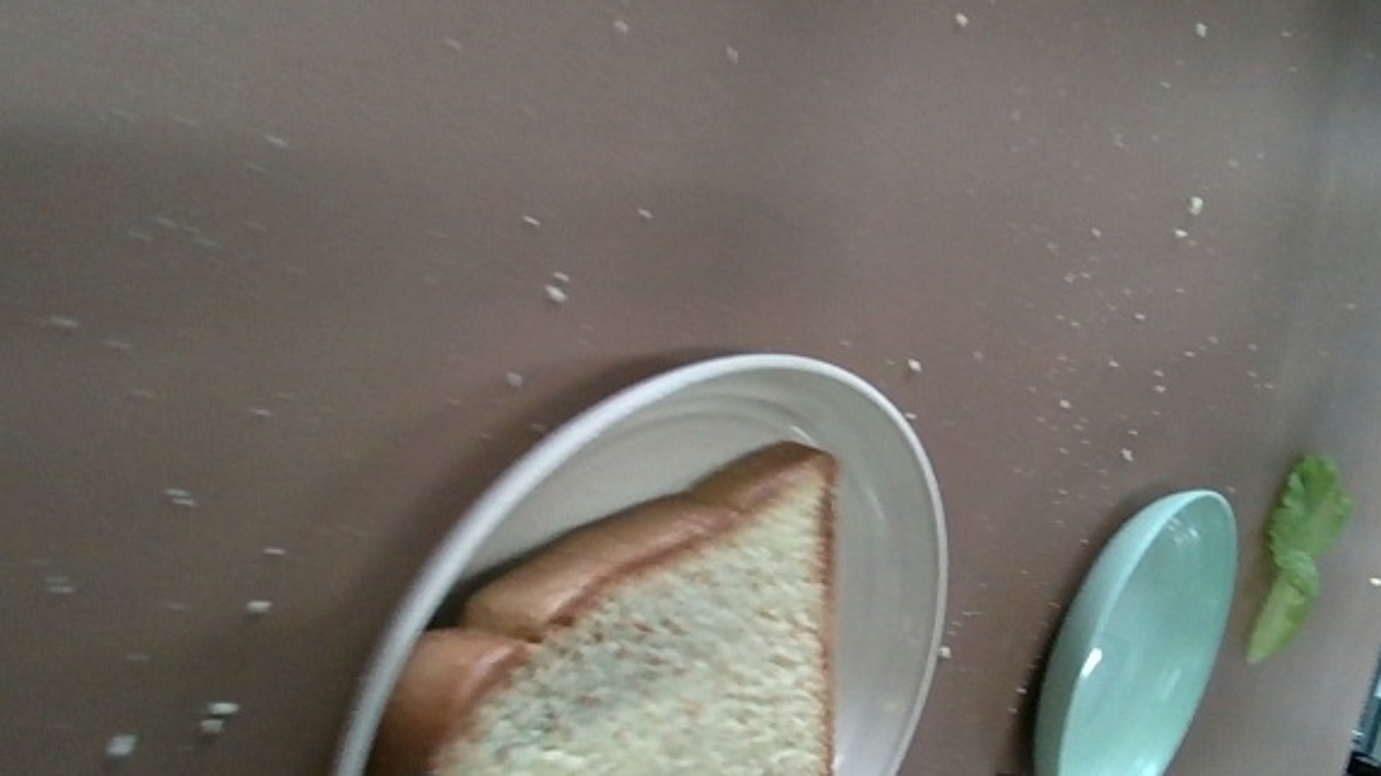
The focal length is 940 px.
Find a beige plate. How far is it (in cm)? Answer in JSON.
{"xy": [905, 553], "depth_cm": 30.9}
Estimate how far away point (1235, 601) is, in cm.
67.3
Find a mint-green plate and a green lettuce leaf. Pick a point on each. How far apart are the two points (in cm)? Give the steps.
Mint-green plate: at (1138, 661), depth ~ 53.3 cm
Green lettuce leaf: at (1302, 553), depth ~ 72.5 cm
Offset in the image plane ~ 20.6 cm
Depth offset = 72.5 - 53.3 = 19.2 cm
Distance = sqrt(offset in the image plane**2 + depth offset**2) = sqrt(20.6**2 + 19.2**2) = 28.2 cm
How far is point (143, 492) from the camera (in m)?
0.160
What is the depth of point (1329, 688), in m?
1.055
